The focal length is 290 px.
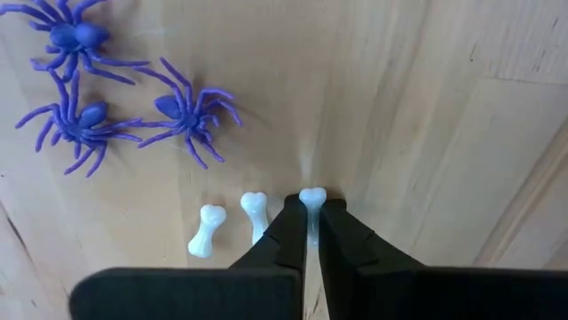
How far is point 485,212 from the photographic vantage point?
106mm

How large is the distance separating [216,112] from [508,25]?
0.08m

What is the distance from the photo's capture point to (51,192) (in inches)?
3.78

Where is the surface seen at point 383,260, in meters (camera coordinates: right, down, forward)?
(0.021, 0.021, 0.061)

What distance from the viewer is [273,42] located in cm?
7.3

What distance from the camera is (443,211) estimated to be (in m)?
0.10

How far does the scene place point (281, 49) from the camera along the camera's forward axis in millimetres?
74

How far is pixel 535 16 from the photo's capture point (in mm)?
71

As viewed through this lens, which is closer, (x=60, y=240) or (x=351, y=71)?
(x=351, y=71)

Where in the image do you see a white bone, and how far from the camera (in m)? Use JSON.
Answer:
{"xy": [311, 206], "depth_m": 0.096}

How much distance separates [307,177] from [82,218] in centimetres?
8.2

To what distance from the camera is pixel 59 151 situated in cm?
8.8

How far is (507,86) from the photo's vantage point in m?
0.08

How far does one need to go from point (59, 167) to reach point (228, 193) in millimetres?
54

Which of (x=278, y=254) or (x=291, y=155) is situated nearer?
(x=278, y=254)

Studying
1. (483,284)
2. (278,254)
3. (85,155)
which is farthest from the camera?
(85,155)

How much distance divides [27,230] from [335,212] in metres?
0.11

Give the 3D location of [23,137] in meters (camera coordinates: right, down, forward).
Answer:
(-0.079, -0.007, 0.085)
